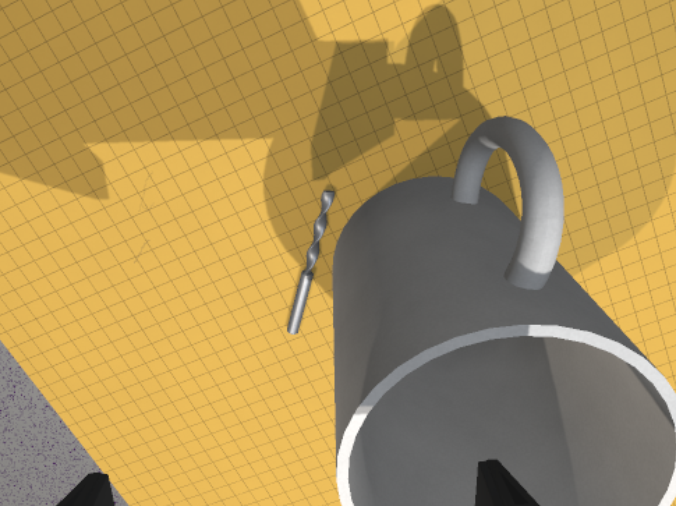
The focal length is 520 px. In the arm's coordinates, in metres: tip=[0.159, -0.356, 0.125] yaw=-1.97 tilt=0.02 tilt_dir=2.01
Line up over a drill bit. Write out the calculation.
Drill bit: at (311, 261)
Spot straight below the gripper: (309, 270)
Offset right in the image ~ 0.001 m
Offset up in the image ~ 0.004 m
Image right, in the arm's axes = (cos(yaw), sin(yaw)) = (cos(-1.97), sin(-1.97)) = (-0.389, -0.921)
Image up, in the arm's axes = (-sin(yaw), cos(yaw)) = (0.921, -0.389)
Move = offset right * image right + offset up * image up = 0.001 * (-0.389, -0.921) + 0.004 * (0.921, -0.389) = (0.003, -0.002) m
New position = tip + move = (0.159, -0.356) + (0.003, -0.002) = (0.162, -0.358) m
Length of the move = sqrt(0.003**2 + (-0.002)**2) = 0.004 m
Lined up before moving (within 0.02 m)? 0.004 < 0.02, so yes
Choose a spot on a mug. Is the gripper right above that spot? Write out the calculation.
Mug: at (492, 392)
Spot straight below the gripper: (309, 270)
Offset right in the image ~ 0.073 m
Offset up in the image ~ -0.040 m
Image right, in the arm's axes = (cos(yaw), sin(yaw)) = (cos(-1.97), sin(-1.97)) = (-0.389, -0.921)
Image up, in the arm's axes = (-sin(yaw), cos(yaw)) = (0.921, -0.389)
Move = offset right * image right + offset up * image up = 0.073 * (-0.389, -0.921) + (-0.040) * (0.921, -0.389) = (-0.065, -0.052) m
New position = tip + move = (0.159, -0.356) + (-0.065, -0.052) = (0.094, -0.408) m
Length of the move = sqrt((-0.065)**2 + (-0.052)**2) = 0.083 m
Lined up (within 0.02 m)? 0.083 >= 0.02, so no
